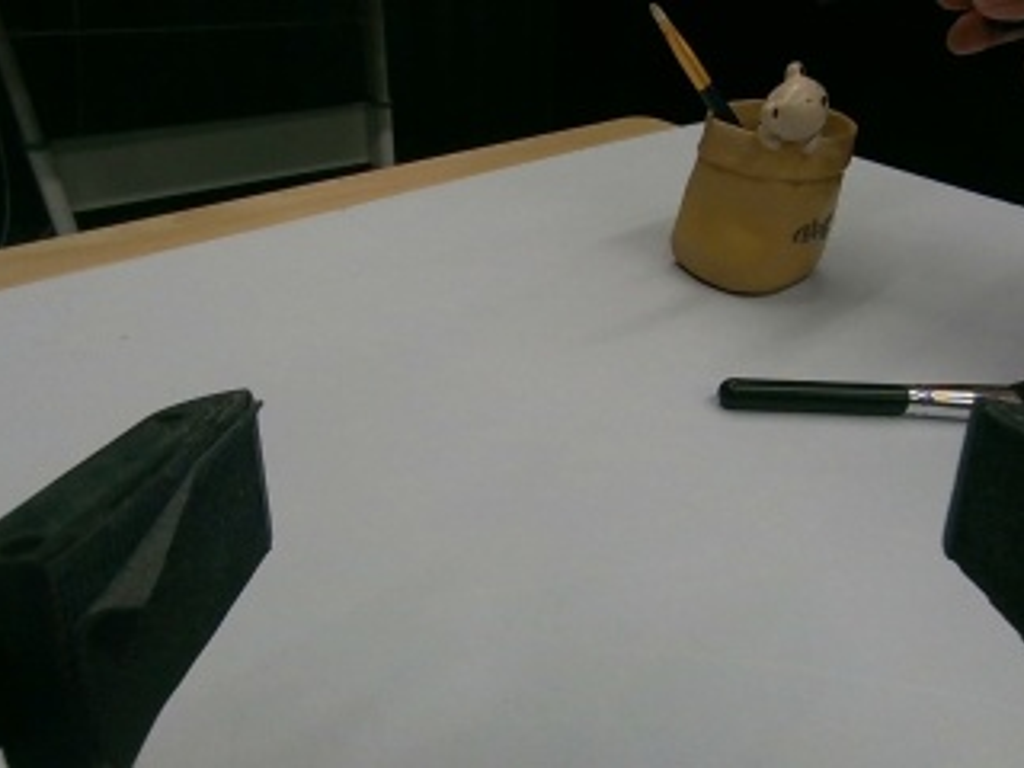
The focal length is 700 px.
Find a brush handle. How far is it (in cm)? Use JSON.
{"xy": [852, 398], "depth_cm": 27.4}
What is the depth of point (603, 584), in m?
0.20
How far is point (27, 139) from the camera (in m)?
1.30
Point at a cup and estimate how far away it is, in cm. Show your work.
Position in the image: (763, 190)
Endpoints: (691, 175), (833, 215)
Span in pixels = sqrt((833 - 691)^2 + (215 - 175)^2) = 148 px
True span: about 7.2 cm
Distance = focal length * true span / span in pixels = 700 * 7.2 / 148 = 34.1 cm
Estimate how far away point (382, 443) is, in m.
0.25
